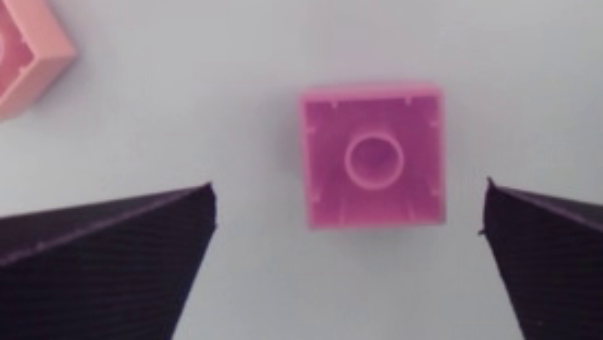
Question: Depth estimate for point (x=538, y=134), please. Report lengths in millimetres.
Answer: Seen from the camera, point (x=538, y=134) lies at a depth of 124 millimetres.

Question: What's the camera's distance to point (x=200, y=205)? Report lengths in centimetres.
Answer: The camera sees point (x=200, y=205) at a depth of 10.5 centimetres.

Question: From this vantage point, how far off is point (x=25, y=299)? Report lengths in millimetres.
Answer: Looking through the camera, point (x=25, y=299) is about 54 millimetres away.

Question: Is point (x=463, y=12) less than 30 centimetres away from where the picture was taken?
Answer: yes

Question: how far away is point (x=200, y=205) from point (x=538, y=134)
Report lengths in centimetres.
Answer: The distance separating point (x=538, y=134) and point (x=200, y=205) is roughly 8.9 centimetres.

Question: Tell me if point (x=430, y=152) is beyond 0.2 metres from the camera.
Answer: no

